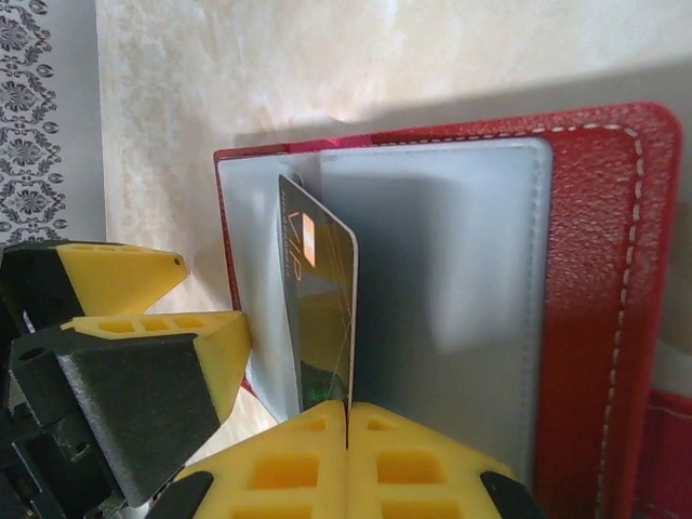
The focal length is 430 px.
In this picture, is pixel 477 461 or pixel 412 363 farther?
pixel 412 363

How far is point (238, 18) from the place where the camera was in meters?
0.17

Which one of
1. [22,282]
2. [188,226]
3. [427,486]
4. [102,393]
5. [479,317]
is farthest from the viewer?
[188,226]

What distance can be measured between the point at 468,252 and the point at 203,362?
0.09 metres

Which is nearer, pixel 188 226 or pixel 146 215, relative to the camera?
pixel 188 226

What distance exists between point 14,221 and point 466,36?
1.930ft

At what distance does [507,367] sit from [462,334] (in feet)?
0.04

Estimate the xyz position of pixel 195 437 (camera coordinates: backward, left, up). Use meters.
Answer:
(-0.141, 0.050, -0.058)

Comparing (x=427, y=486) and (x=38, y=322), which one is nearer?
(x=427, y=486)

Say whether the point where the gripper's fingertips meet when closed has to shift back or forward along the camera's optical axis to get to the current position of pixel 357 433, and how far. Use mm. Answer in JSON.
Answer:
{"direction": "back", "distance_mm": 17}

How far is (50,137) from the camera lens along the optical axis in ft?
1.57

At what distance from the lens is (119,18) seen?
324 millimetres

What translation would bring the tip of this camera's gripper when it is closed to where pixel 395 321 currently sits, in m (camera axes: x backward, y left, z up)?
(-0.012, -0.011, 0.021)

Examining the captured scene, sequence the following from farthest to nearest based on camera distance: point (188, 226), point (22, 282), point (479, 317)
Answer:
1. point (188, 226)
2. point (22, 282)
3. point (479, 317)

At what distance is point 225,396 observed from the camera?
146mm

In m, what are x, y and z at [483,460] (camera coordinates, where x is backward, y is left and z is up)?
(-0.067, -0.022, -0.031)

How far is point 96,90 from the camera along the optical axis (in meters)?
0.48

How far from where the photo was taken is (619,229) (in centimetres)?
6.4

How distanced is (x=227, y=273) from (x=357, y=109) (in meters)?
0.10

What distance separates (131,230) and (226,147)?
9.19 inches

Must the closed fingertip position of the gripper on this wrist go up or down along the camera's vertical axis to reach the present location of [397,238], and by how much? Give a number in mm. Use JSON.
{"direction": "up", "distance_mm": 41}

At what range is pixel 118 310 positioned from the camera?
229 mm

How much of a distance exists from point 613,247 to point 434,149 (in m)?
0.04

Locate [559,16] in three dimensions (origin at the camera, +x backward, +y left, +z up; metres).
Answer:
(-0.070, -0.036, 0.041)

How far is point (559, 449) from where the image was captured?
77mm

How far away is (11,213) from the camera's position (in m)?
0.49

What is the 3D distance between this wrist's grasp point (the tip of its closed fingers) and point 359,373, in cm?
2.8
